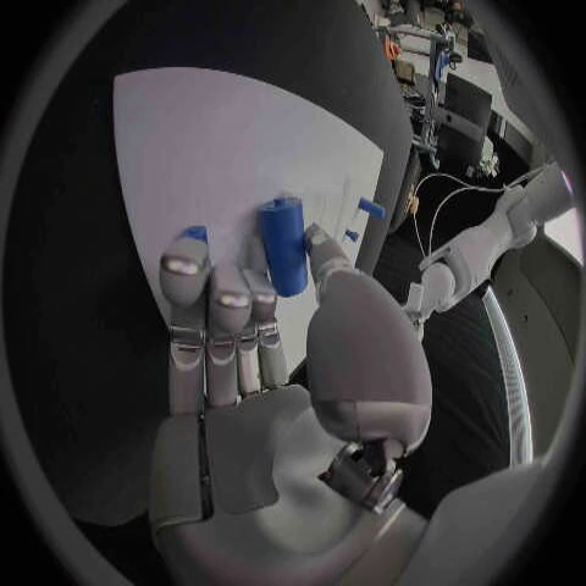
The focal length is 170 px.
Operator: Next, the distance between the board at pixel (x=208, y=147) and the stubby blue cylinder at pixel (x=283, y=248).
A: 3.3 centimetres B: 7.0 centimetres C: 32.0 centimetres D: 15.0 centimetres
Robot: B
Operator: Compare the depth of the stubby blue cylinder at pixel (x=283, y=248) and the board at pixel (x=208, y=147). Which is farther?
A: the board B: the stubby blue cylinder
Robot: B
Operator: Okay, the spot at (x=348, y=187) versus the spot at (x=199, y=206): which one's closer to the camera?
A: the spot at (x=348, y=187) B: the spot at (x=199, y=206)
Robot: B
